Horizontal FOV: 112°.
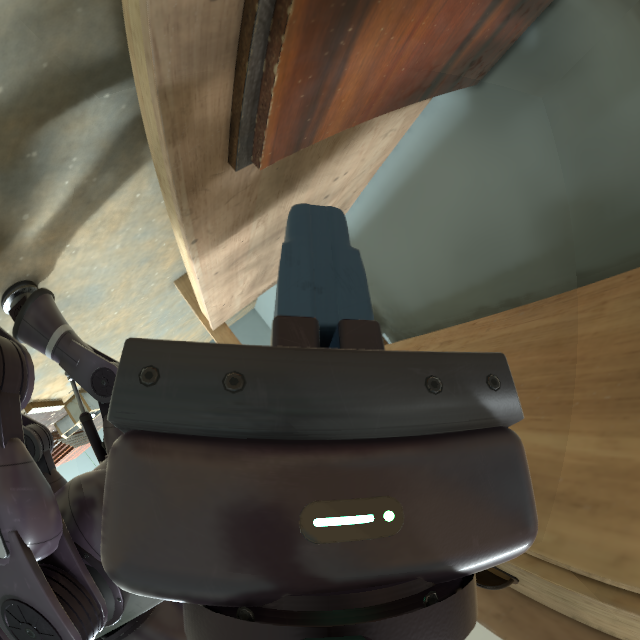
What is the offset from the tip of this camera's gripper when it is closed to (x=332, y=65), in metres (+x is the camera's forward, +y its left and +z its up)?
(0.090, -0.014, 0.182)

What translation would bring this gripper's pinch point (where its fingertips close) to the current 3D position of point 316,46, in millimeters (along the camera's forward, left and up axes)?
(56, -1, 171)

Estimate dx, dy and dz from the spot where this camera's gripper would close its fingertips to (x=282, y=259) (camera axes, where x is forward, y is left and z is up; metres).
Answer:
(-0.035, 0.007, -0.013)

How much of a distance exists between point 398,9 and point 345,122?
0.536 feet

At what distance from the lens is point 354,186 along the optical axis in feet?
2.48

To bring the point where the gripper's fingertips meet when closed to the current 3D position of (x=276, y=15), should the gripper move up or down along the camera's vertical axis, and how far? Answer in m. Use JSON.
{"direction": "up", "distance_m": 0.166}

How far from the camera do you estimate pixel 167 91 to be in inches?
6.91

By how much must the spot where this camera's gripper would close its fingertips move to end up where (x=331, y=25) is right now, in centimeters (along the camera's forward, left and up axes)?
(4.0, -1.2, 17.9)

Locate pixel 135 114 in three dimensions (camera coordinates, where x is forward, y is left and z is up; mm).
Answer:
(398, 297, 331)

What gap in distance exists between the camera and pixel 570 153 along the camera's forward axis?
40.5 cm

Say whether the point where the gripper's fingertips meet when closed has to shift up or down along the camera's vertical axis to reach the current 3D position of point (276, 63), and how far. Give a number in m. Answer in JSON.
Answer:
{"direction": "up", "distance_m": 0.152}

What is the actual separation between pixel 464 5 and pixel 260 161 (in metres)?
0.28

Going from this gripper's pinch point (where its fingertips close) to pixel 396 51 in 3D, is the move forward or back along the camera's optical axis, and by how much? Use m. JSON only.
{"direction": "forward", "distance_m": 0.114}

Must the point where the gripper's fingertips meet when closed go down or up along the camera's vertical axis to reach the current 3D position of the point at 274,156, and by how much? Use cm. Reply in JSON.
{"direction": "up", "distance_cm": 13.9}

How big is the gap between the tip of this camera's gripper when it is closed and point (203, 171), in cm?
24.5

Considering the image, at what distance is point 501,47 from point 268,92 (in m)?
0.44

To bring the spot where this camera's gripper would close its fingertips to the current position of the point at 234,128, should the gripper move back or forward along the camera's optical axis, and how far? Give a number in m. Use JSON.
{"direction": "forward", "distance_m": 0.132}

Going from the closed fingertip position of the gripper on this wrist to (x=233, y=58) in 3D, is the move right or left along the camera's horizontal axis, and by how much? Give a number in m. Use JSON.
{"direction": "left", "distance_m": 0.061}

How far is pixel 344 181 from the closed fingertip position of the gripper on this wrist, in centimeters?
60.6

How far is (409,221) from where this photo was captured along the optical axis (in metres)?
0.87
